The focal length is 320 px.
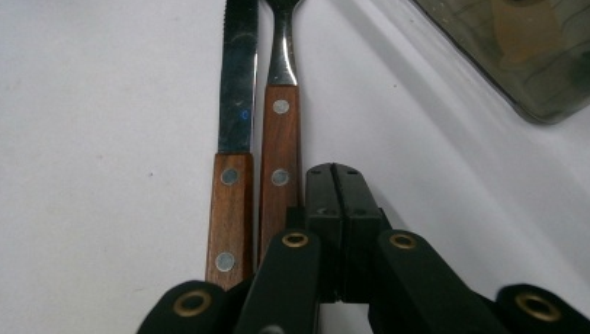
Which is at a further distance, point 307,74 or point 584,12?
point 307,74

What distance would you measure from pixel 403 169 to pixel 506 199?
0.121ft

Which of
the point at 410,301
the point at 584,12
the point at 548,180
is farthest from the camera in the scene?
the point at 548,180

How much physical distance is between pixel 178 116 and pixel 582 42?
134 millimetres

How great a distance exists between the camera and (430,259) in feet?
0.202

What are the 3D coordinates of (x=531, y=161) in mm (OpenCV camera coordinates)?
(87, -2, 114)

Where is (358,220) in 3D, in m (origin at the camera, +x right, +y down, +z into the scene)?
(0.014, 0.012, 0.071)

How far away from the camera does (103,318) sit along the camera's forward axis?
102mm

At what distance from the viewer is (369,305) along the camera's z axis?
74 millimetres

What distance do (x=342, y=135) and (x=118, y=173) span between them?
8.5 cm

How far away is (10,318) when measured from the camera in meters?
0.103

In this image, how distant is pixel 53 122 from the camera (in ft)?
0.415

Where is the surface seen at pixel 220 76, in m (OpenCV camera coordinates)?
(-0.031, -0.037, 0.129)

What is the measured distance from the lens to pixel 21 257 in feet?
0.358

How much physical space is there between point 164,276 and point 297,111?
0.072 meters

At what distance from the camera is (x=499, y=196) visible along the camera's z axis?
11.0cm

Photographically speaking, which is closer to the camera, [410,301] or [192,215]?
[410,301]

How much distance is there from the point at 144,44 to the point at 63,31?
1.56 inches

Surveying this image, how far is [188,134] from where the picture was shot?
122 millimetres

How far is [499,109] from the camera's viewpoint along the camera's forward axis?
0.393 ft

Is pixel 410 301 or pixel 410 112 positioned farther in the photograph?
pixel 410 112

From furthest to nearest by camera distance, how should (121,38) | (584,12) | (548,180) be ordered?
1. (121,38)
2. (548,180)
3. (584,12)

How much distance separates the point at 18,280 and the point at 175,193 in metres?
0.058
